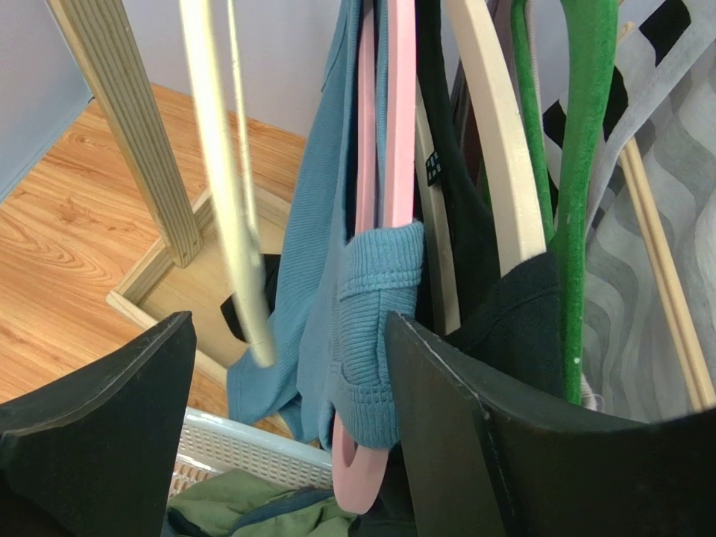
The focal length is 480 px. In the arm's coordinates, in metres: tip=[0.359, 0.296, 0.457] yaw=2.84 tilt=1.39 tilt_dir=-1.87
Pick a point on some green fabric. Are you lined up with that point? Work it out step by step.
Green fabric: pixel (225, 497)
Where the gripper would land if lowered vertically: (300, 462)
Gap right in the image ≈ -0.079 m
Gap up in the image ≈ -0.026 m
Image right, in the arm's axes = (cos(yaw), sin(yaw)) = (cos(2.84), sin(2.84)) = (-0.955, 0.297)
Image up, in the arm's axes = (-sin(yaw), cos(yaw)) = (-0.297, -0.955)
Move = gap right × image right + gap up × image up = -0.079 × (-0.955, 0.297) + (-0.026) × (-0.297, -0.955) = (0.083, 0.001) m
Goal = tip + move = (0.359, 0.296) + (0.083, 0.001) = (0.442, 0.297) m
Distance to move = √(0.083² + 0.001²) = 0.083 m
Lined up (within 0.02 m)? 0.083 ≥ 0.02, so no
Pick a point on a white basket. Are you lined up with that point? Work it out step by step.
White basket: pixel (222, 446)
Where the gripper would land if lowered vertically: (300, 462)
Gap right in the image ≈ -0.080 m
Gap up in the image ≈ 0.020 m
Image right, in the arm's axes = (cos(yaw), sin(yaw)) = (cos(2.84), sin(2.84)) = (-0.955, 0.297)
Image up, in the arm's axes = (-sin(yaw), cos(yaw)) = (-0.297, -0.955)
Move = gap right × image right + gap up × image up = -0.080 × (-0.955, 0.297) + 0.020 × (-0.297, -0.955) = (0.070, -0.043) m
Goal = tip + move = (0.359, 0.296) + (0.070, -0.043) = (0.429, 0.253) m
Distance to move = √(0.070² + (-0.043)²) = 0.082 m
Lined up (within 0.02 m)? 0.082 ≥ 0.02, so no
